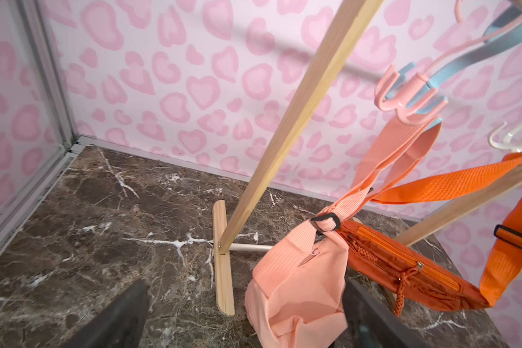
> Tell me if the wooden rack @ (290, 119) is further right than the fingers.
yes
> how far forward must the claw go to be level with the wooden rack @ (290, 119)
about 14.6 centimetres
